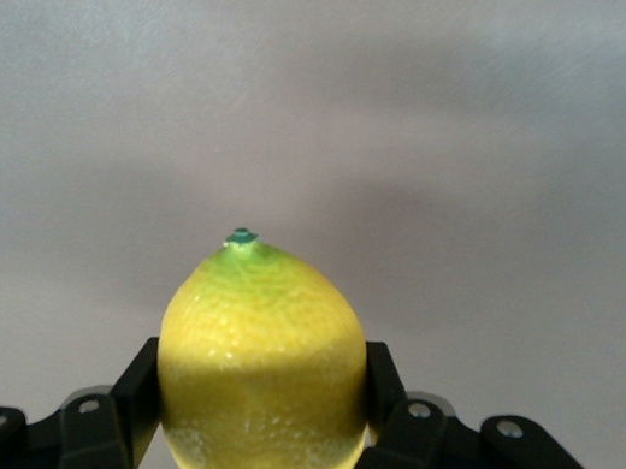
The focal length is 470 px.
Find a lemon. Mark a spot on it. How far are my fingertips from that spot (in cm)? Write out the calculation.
Where the fingertips would meet: pixel (267, 373), depth ~ 16.4 cm
Lemon: pixel (261, 343), depth ~ 12.0 cm
Forward = object depth - fingertip depth = 12.0 - 16.4 = -4.4 cm
Right of the fingertips ~ 0.1 cm
Down from the fingertips ~ -2.5 cm
Total distance = sqrt(forward**2 + right**2 + down**2) = sqrt((-4.4)**2 + 0.1**2 + (-2.5)**2) = 5.1 cm
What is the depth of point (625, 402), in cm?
26.9
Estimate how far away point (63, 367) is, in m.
0.27
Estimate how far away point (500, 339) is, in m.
0.26
